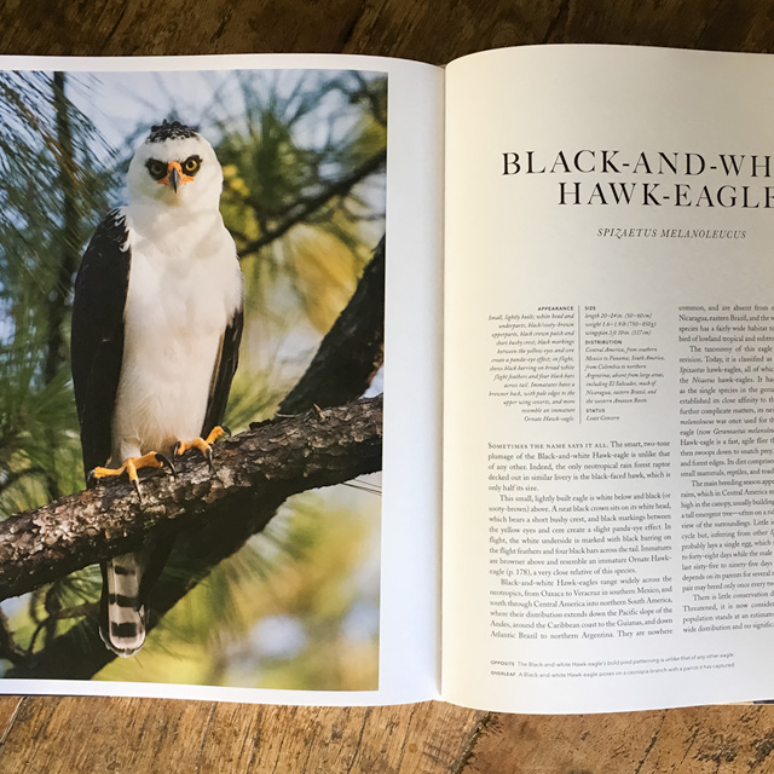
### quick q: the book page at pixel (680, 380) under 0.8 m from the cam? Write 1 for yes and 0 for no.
1

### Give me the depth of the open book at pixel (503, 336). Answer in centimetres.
47.2

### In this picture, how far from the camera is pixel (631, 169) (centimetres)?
47.5

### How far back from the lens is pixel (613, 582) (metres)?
0.477

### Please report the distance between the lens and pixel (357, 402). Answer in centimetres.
48.3

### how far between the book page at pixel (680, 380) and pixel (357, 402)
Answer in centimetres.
15.1

